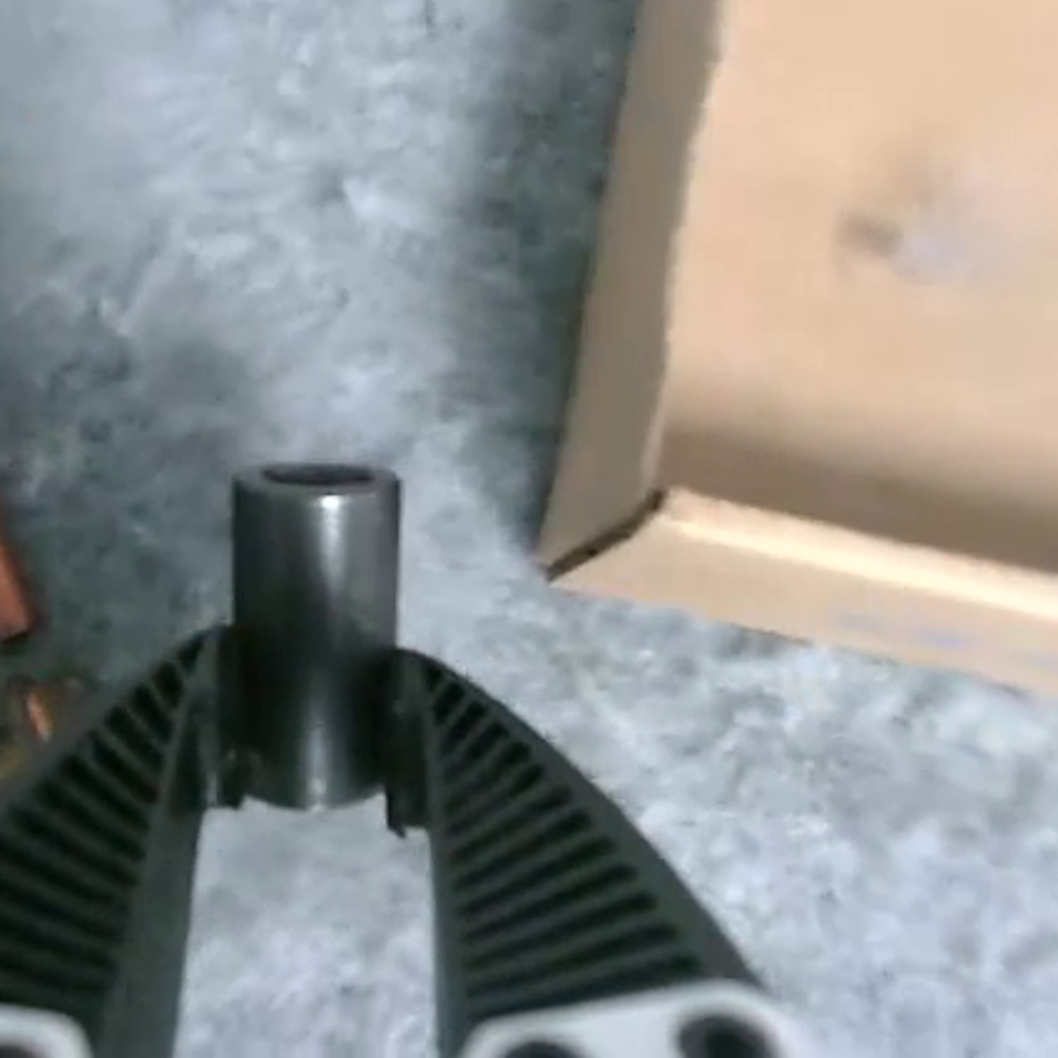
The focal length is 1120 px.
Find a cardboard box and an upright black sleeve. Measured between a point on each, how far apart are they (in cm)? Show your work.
Cardboard box: pixel (894, 237), depth ≈ 18.3 cm
Upright black sleeve: pixel (312, 586), depth ≈ 12.2 cm
Difference across the image ≈ 10.4 cm
Depth difference = 18.3 − 12.2 = 6.1 cm
Distance = √(difference across the image² + depth difference²) = √(10.4² + 6.1²) = 12.1 cm
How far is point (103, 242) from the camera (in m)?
0.175
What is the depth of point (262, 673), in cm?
12.5
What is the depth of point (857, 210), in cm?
18.3
